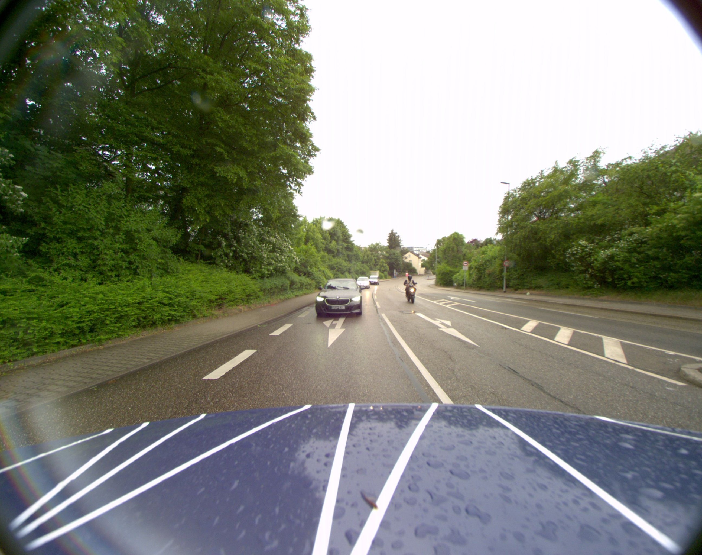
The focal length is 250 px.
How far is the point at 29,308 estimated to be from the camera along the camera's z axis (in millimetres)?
4518

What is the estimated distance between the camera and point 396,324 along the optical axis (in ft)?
28.0

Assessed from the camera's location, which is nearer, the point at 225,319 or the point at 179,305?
the point at 179,305

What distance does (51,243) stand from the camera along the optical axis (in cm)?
560

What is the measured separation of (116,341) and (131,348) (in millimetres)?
315

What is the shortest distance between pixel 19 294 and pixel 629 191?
22.3 metres

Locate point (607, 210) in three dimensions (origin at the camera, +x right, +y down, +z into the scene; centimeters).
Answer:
(1436, -388, 1387)

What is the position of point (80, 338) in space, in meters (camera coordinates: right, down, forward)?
(-5.77, 1.22, 5.24)

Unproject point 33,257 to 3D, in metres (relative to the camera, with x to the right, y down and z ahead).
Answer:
(-7.59, -0.53, 5.87)

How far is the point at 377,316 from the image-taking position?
10379 millimetres

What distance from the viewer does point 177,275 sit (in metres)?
8.29

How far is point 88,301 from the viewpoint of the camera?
203 inches

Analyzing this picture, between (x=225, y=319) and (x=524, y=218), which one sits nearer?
(x=225, y=319)

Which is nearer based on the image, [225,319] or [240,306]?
[225,319]

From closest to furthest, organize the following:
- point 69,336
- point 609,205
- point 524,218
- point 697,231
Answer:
point 69,336, point 697,231, point 609,205, point 524,218

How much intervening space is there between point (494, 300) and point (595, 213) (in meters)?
7.29

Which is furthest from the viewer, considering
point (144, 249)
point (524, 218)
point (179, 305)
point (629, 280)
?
point (524, 218)

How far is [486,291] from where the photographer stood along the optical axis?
27.2 m

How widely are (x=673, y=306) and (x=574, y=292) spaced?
17.1 ft

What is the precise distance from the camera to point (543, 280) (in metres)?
19.2

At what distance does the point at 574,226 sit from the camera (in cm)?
1541

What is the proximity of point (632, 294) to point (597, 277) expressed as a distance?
2.15m

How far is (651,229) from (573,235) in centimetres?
477
